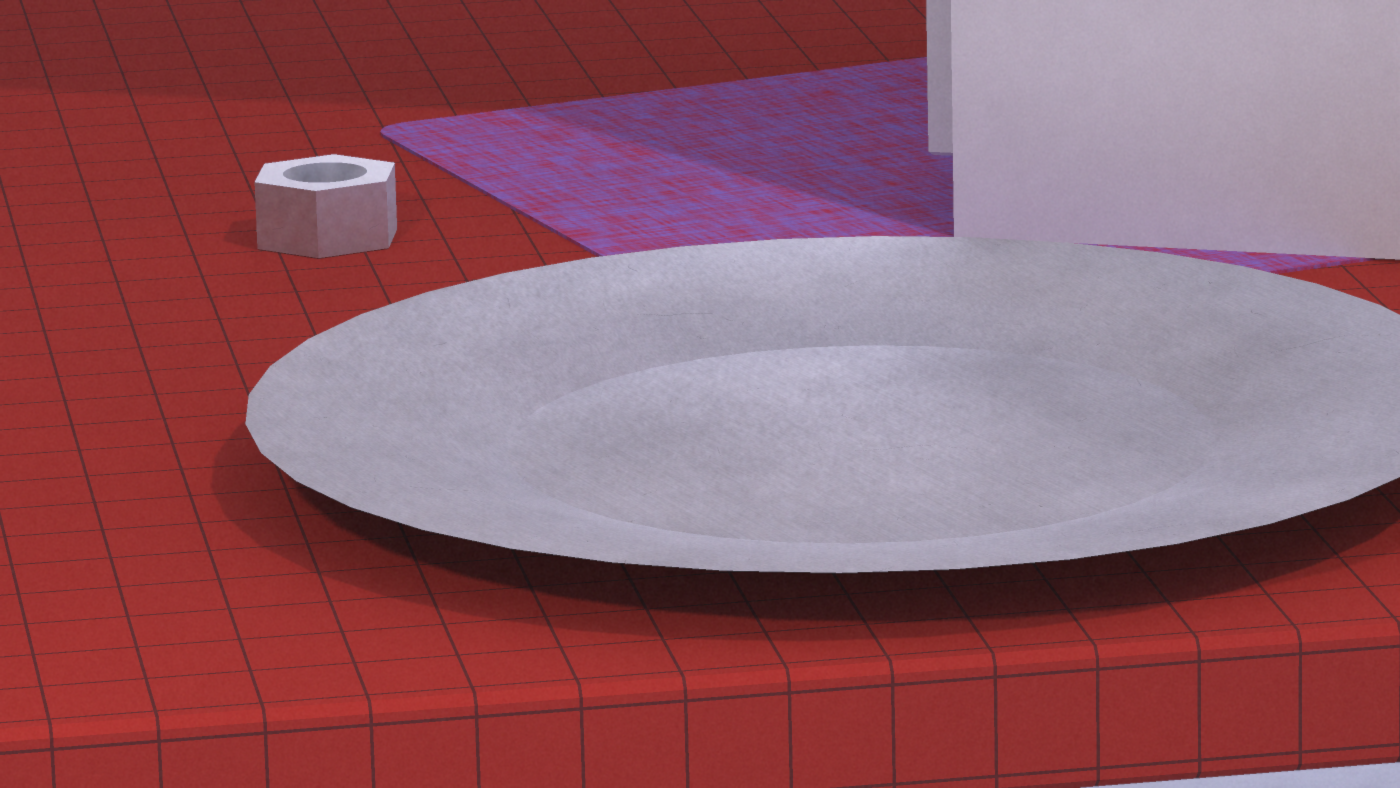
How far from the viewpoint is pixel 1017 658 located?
1281mm

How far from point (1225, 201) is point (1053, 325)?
10.4 centimetres

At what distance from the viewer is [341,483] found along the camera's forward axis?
134.9 cm

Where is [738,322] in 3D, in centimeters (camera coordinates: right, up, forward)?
(0.9, 1.6, 148.9)

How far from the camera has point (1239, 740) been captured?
50.87 inches

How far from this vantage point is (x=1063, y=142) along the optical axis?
1.575m

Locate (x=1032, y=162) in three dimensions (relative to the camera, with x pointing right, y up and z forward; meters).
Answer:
(0.080, 0.056, 1.579)

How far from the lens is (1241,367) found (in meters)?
1.439

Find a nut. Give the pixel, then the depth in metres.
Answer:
[326,206], 1.584 metres

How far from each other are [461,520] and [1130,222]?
301 mm

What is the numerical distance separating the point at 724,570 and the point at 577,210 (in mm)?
352

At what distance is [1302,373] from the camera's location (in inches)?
56.15

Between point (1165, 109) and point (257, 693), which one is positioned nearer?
point (257, 693)

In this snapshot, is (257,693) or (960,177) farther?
(960,177)

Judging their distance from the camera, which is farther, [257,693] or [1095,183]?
[1095,183]

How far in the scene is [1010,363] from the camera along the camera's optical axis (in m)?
1.464

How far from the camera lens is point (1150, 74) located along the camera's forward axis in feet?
5.133
